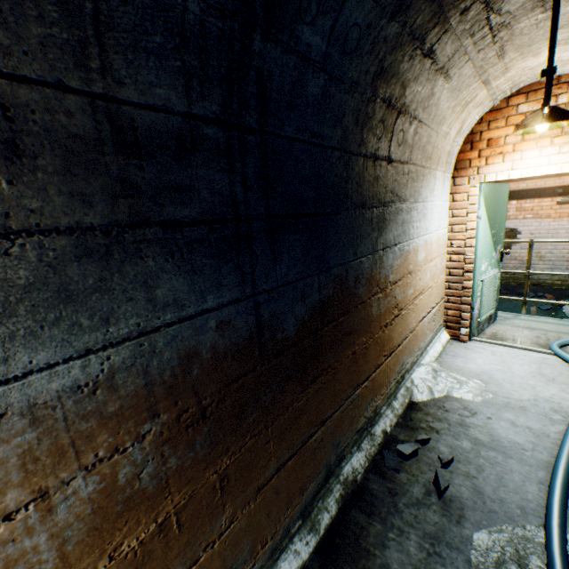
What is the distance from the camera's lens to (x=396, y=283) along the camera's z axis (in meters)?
2.54

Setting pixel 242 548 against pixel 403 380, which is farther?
pixel 403 380

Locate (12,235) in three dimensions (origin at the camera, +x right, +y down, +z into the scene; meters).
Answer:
(-0.63, -0.11, 0.65)

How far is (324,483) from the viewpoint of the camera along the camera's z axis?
1886 millimetres

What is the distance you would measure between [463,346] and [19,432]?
14.7 ft

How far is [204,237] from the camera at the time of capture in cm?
103

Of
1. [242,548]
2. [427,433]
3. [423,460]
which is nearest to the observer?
[242,548]

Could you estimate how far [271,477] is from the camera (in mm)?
1454

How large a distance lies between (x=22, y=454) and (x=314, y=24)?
174 centimetres

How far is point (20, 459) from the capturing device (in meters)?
0.70

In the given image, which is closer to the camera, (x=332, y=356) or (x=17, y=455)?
(x=17, y=455)

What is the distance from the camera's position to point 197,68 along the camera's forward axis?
911 millimetres

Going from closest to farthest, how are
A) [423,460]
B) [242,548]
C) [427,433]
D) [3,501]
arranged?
1. [3,501]
2. [242,548]
3. [423,460]
4. [427,433]

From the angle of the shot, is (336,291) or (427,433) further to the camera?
(427,433)

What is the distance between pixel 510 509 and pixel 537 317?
3956 mm

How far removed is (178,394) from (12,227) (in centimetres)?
68

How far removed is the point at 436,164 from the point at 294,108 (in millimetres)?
2427

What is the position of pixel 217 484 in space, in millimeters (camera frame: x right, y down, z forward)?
(-280, 832, 1186)

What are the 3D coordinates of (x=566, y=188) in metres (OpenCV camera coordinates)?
(6.22, -2.12, 6.27)

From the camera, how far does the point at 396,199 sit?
238 cm

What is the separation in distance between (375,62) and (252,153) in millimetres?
1017

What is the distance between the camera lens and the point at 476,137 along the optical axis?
134 inches

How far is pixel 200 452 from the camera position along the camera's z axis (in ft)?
3.63
